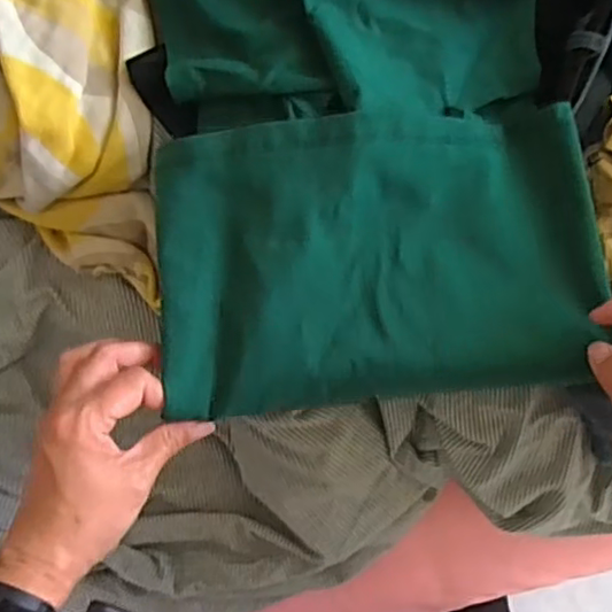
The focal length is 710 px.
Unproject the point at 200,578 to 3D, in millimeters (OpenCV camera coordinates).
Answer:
(-78, 207, 575)

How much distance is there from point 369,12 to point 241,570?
0.42 metres

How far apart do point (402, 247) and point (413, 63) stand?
125 millimetres

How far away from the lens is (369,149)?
16.82 inches

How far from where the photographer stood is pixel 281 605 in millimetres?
629

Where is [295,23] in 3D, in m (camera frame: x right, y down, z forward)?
(-0.006, -0.182, 0.446)

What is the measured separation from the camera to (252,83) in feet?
1.47

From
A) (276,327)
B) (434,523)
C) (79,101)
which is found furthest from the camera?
(434,523)

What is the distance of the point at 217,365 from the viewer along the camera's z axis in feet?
1.40

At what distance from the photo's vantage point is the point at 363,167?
0.43m

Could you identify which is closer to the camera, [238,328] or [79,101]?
[238,328]

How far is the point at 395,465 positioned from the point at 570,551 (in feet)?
0.67

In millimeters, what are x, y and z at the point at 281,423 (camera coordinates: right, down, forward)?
(-15, 79, 499)

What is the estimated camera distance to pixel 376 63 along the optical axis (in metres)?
0.44

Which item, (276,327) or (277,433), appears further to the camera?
(277,433)

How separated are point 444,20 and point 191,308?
0.825ft

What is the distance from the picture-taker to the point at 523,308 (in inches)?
16.59

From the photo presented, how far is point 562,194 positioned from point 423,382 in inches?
5.83

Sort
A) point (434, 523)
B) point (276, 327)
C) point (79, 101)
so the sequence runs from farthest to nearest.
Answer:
1. point (434, 523)
2. point (79, 101)
3. point (276, 327)

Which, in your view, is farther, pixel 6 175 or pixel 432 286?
pixel 6 175

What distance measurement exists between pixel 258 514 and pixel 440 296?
23.5cm

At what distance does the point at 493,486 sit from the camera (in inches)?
19.28

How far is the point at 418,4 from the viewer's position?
0.45 metres
